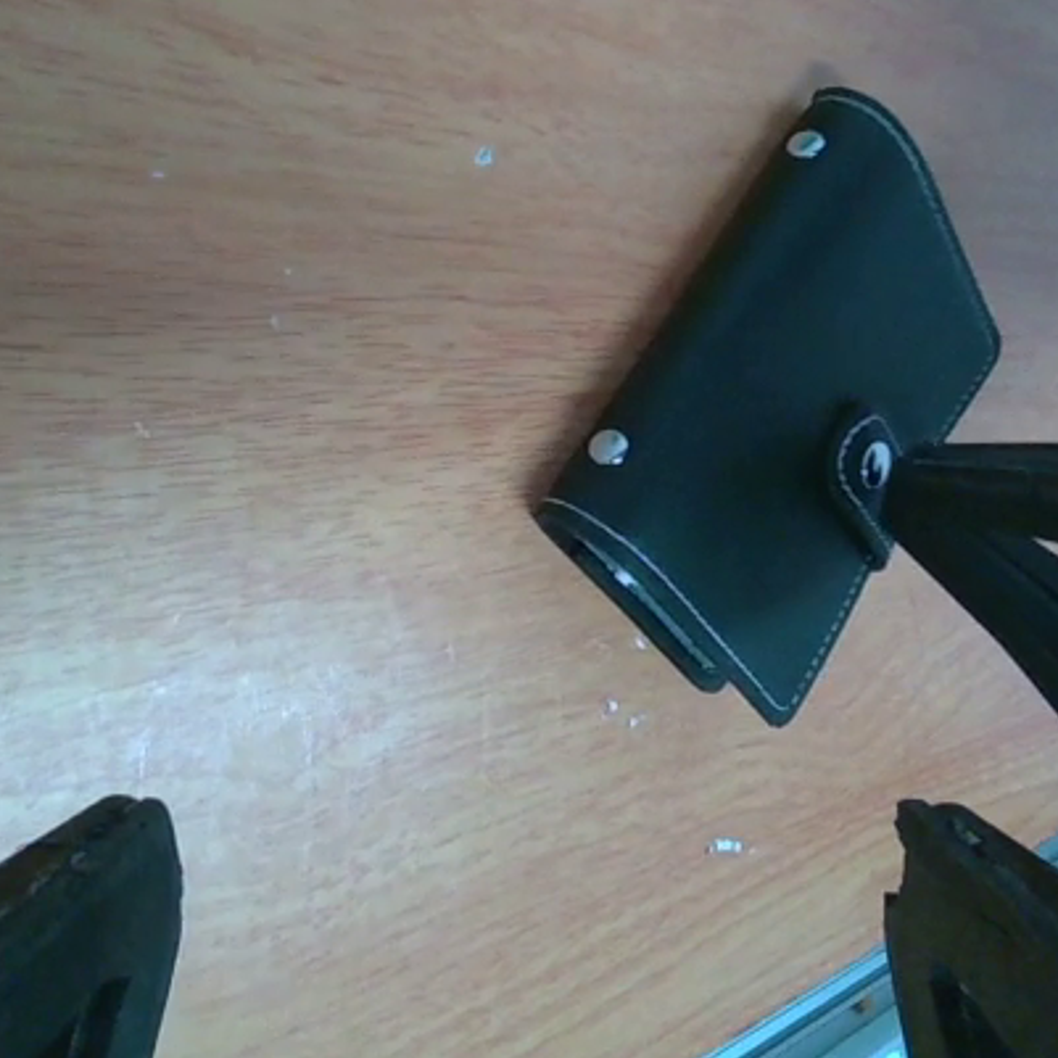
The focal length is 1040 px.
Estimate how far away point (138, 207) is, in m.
0.131
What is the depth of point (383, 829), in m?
0.175
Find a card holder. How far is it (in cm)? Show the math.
Position in the image: (829, 320)
Edge pixels: (648, 637), (940, 197)
Span in the image = √((940 − 648)² + (637 − 197)²) = 528 px
Physical span ≈ 10.8 cm
Depth = focal length × physical span / span in the image = 1040 × 10.8 / 528 = 21.3 cm
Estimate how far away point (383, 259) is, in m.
0.154
